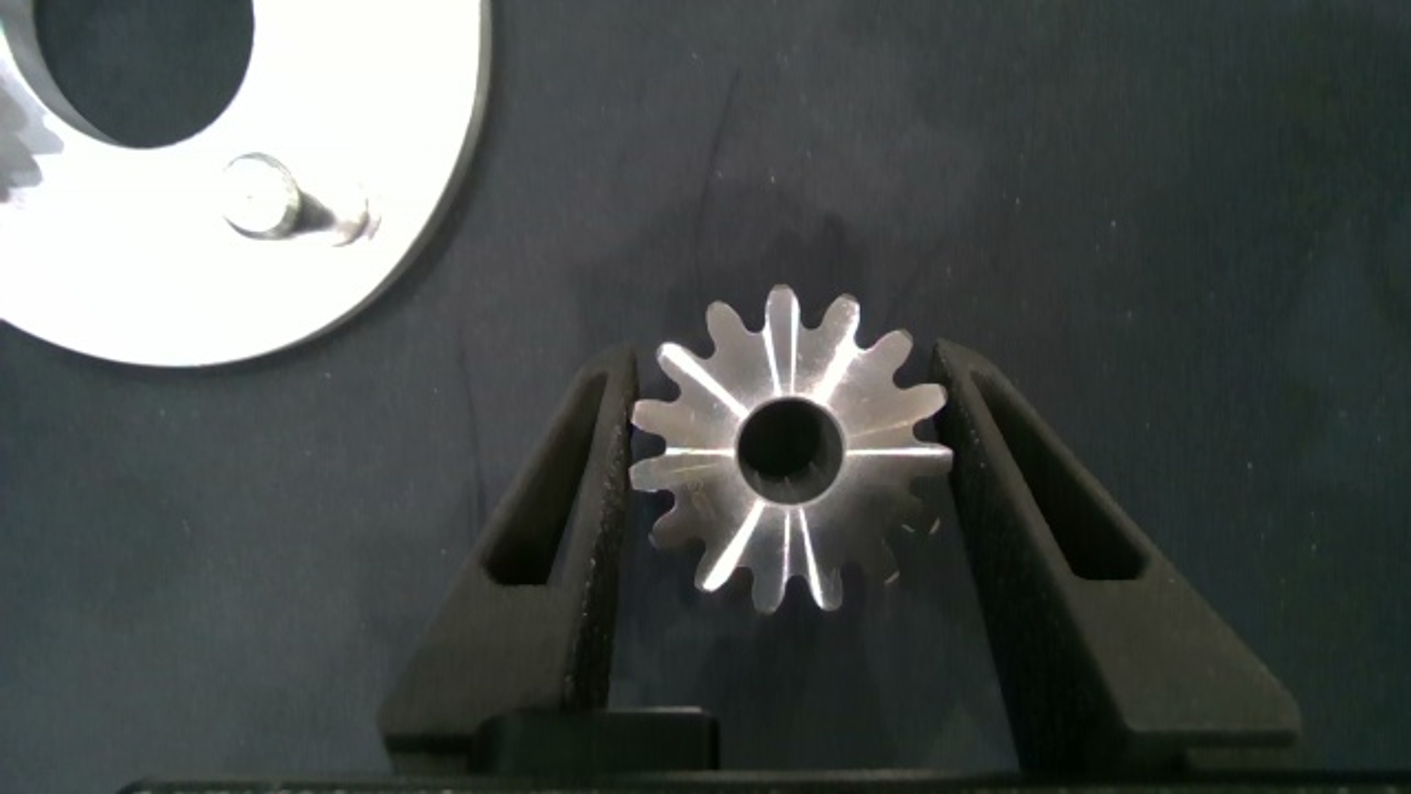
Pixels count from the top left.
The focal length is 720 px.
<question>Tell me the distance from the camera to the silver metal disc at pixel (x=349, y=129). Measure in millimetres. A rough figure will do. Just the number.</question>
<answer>142</answer>
